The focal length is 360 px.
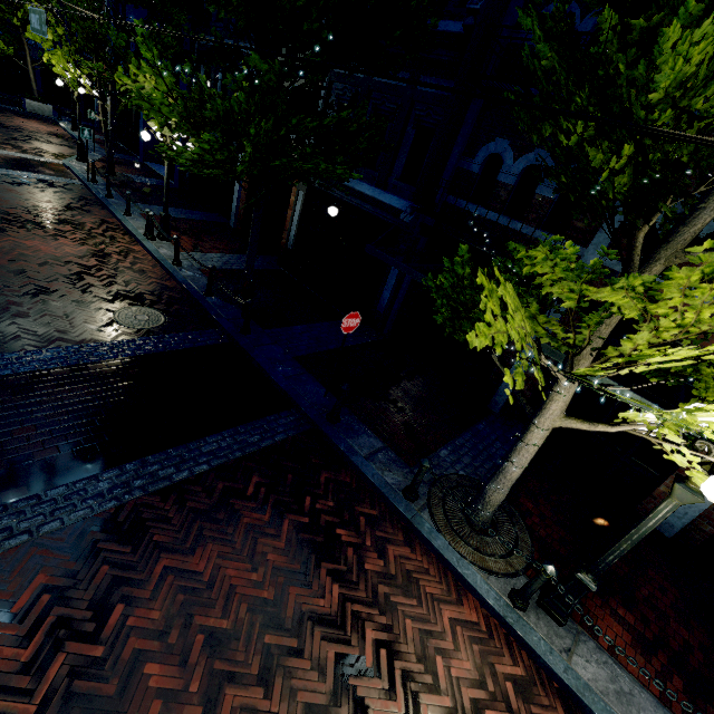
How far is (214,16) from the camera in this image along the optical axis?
15328mm

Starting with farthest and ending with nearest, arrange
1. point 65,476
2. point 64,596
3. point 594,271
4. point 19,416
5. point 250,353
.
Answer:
point 250,353 → point 19,416 → point 65,476 → point 64,596 → point 594,271

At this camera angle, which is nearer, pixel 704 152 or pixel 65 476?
pixel 704 152

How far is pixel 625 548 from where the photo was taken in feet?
14.0

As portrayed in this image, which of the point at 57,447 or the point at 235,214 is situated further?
the point at 235,214

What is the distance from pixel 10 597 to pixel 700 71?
7193mm

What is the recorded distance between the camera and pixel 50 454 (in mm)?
4777

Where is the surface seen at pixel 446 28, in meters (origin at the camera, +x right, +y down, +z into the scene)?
(2.00, -7.33, 7.96)

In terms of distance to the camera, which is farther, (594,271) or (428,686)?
(428,686)

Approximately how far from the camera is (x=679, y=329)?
10.8 ft

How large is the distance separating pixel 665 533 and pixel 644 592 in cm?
212

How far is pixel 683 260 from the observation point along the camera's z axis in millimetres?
3670

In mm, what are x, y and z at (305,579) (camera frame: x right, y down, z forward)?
(-649, 2784, 4465)

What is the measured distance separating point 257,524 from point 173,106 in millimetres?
6996

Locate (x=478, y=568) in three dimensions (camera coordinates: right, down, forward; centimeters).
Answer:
(176, 307, 518)

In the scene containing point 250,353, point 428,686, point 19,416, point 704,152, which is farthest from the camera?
point 250,353

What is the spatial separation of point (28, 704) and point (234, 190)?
15912mm

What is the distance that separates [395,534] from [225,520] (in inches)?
97.3

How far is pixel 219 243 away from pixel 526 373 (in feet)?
37.5

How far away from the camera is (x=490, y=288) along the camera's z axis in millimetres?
3225

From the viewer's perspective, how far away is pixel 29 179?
43.6 ft

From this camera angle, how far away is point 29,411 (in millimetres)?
5223

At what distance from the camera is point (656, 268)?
381 cm
